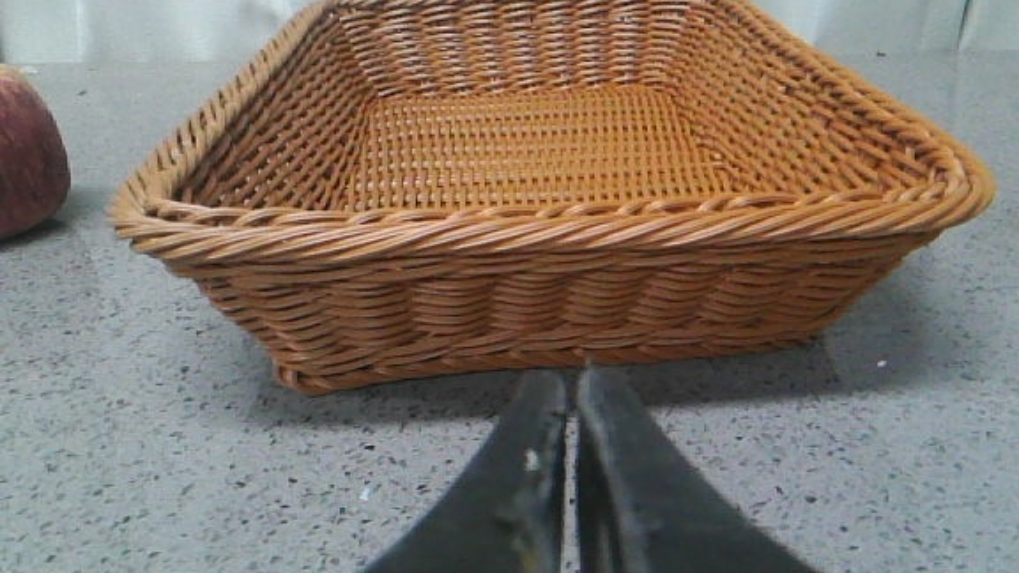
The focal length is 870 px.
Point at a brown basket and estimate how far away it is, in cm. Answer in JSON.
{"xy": [505, 177], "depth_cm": 38.9}
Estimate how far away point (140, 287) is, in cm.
32.5
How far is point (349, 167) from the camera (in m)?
0.402
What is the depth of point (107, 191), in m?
0.412
